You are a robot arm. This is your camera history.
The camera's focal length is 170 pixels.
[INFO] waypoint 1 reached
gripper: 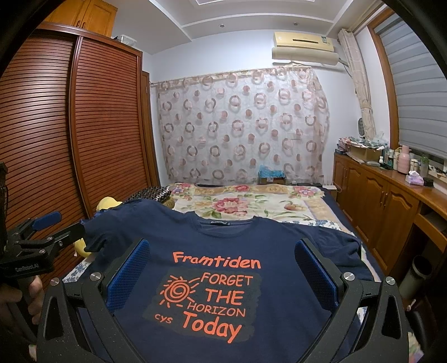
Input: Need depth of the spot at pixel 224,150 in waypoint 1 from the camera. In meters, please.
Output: 2.15 meters
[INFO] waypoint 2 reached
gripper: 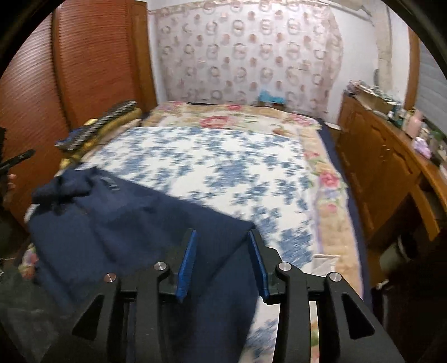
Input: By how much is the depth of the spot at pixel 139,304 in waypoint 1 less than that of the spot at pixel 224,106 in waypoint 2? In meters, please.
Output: 1.11 meters
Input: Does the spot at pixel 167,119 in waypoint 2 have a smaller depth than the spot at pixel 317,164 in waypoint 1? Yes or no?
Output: yes
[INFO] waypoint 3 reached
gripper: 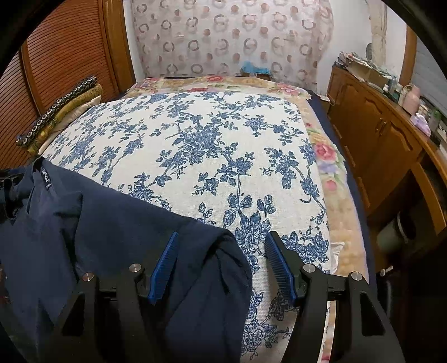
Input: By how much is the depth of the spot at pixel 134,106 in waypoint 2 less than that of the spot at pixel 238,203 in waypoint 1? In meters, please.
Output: 0.74 meters
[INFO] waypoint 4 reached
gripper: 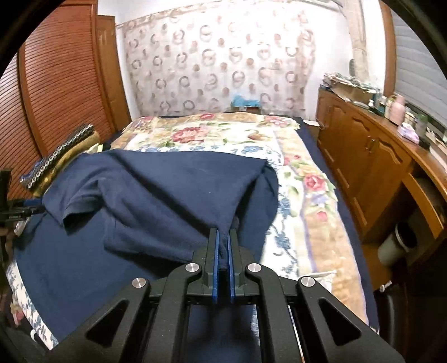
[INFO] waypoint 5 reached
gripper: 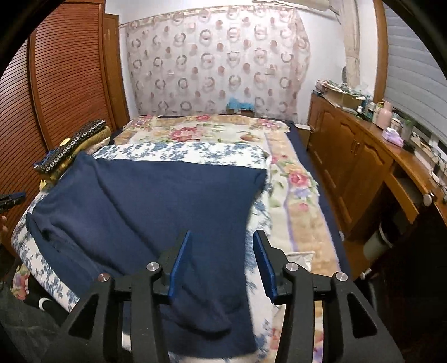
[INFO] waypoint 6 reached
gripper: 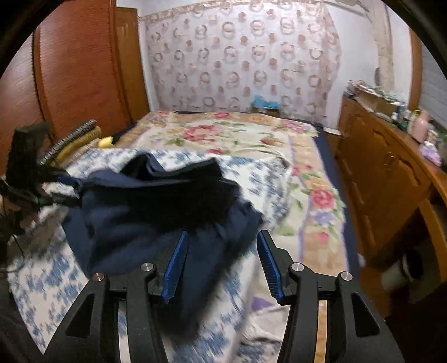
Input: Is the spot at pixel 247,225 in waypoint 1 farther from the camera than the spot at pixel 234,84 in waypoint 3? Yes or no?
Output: no
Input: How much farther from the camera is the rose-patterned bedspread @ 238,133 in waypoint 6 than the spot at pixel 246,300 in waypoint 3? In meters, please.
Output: 0.98 meters
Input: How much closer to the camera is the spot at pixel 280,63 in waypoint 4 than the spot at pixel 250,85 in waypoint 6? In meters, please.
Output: 0.25 meters
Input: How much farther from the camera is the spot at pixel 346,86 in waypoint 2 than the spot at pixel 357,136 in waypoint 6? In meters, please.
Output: 0.21 meters
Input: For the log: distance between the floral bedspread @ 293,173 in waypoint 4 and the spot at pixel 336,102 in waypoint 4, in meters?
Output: 1.15 meters
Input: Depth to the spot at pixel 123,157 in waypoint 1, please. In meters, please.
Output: 1.13 meters
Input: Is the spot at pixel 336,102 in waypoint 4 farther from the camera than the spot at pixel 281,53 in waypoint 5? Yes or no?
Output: no
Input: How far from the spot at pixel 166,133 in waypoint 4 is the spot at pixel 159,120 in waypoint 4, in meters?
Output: 0.30 meters
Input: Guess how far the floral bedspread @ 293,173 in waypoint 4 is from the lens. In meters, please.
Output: 0.72 meters
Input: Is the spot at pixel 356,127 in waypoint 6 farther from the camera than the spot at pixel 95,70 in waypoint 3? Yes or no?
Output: yes
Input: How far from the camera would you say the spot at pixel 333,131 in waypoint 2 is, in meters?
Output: 1.63 meters
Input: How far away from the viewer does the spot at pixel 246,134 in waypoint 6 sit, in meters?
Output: 1.06 meters
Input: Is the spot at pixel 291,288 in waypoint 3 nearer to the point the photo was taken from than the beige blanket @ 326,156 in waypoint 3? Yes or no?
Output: yes
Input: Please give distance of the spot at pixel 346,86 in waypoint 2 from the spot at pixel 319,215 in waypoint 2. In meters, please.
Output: 1.91 meters
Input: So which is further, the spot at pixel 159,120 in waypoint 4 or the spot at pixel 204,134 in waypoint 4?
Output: the spot at pixel 159,120 in waypoint 4
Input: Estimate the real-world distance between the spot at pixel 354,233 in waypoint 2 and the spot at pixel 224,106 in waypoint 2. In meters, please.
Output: 1.31 meters
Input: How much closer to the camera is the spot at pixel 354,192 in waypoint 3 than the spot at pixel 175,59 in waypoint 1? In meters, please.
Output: 1.44 meters
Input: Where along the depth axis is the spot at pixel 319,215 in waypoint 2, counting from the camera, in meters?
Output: 0.48 meters
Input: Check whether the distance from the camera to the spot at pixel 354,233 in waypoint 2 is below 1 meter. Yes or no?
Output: yes
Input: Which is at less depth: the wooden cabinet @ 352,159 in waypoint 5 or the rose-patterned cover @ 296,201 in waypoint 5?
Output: the rose-patterned cover
